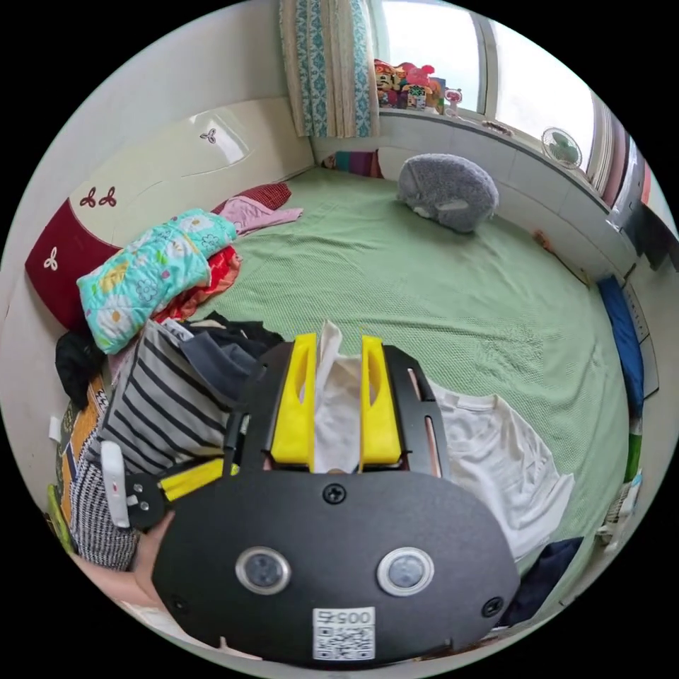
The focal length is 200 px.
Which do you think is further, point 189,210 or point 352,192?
point 352,192

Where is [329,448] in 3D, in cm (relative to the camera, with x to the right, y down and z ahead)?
(-2.1, 17.3, 30.4)

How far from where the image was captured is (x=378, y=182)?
0.88 meters

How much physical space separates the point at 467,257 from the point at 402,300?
1.145ft

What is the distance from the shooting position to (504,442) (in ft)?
0.89

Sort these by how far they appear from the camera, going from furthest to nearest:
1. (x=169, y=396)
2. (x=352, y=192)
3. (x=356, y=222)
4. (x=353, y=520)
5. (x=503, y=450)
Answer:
(x=352, y=192) > (x=356, y=222) > (x=503, y=450) > (x=169, y=396) > (x=353, y=520)

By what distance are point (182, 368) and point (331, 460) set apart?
0.27 m

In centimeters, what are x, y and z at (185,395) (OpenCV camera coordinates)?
(-22.6, 7.4, 22.7)

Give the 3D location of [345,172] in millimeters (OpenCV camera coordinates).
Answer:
(20, -1047, 945)

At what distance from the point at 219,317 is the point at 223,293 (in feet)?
0.47

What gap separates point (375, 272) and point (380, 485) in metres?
0.51

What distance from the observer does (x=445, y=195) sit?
1.738ft

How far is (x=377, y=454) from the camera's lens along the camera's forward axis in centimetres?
6.2

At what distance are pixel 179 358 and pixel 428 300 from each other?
516 mm

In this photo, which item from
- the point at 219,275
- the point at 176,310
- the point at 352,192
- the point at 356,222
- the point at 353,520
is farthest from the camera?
the point at 352,192

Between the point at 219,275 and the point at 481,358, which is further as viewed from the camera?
the point at 219,275

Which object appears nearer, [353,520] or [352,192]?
[353,520]

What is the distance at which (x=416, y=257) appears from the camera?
534 millimetres

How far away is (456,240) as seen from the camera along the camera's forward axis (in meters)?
0.59

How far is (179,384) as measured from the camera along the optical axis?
22.8 cm

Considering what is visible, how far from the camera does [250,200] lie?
2.165 ft

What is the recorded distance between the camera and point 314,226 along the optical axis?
2.094ft

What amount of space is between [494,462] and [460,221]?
0.76m
